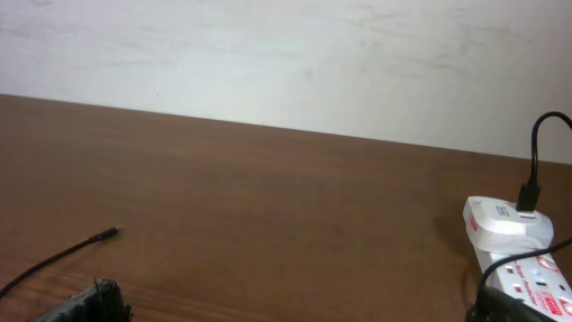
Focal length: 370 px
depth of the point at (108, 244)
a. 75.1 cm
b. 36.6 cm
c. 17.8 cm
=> b
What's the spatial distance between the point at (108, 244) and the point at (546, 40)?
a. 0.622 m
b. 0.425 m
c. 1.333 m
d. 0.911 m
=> a
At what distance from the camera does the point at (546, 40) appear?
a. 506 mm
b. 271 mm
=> a
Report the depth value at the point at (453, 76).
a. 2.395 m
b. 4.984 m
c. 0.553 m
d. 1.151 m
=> c
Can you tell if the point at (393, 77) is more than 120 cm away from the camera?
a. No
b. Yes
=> a
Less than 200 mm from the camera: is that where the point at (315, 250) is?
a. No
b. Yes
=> a
